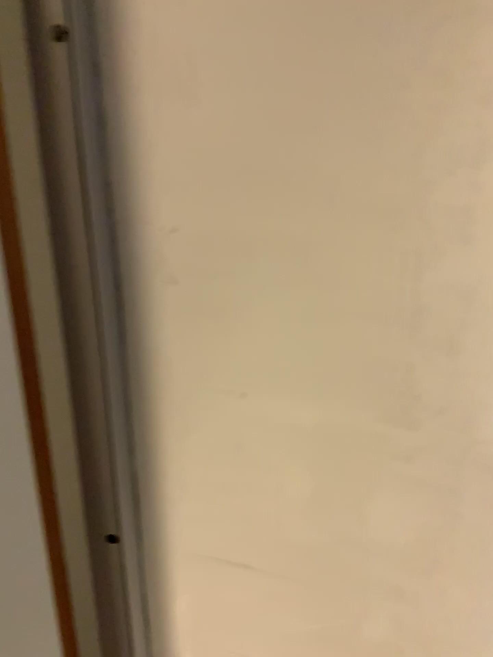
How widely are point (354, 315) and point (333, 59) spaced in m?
0.24

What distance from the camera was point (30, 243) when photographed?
0.73m

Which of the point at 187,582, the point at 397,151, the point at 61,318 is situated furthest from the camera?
the point at 187,582

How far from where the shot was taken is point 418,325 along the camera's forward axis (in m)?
0.54

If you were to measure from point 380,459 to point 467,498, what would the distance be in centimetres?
10

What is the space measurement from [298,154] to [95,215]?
8.2 inches

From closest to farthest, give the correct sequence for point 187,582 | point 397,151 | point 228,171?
point 397,151, point 228,171, point 187,582

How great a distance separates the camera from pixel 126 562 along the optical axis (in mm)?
652

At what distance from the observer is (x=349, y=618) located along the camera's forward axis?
0.66m

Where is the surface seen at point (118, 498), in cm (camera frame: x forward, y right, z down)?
(63, -15, 20)

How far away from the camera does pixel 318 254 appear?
0.54 m

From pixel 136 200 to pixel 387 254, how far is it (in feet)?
0.83

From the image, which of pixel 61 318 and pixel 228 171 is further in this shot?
pixel 61 318

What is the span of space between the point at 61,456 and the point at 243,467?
1.19 ft

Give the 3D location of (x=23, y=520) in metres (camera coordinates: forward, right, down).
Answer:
(0.56, -0.23, 0.20)

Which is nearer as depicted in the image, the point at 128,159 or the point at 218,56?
the point at 218,56

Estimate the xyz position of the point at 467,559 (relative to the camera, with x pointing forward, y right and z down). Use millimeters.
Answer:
(602, 245, 263)

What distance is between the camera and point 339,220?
20.6 inches

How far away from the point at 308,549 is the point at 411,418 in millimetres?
208

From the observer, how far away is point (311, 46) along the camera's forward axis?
1.59 feet

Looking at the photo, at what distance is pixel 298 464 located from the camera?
0.61 metres

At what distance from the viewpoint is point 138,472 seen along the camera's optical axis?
2.10ft

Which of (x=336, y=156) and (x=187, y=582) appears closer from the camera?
(x=336, y=156)
